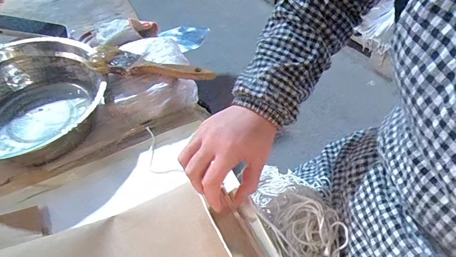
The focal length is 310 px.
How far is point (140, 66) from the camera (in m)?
0.438
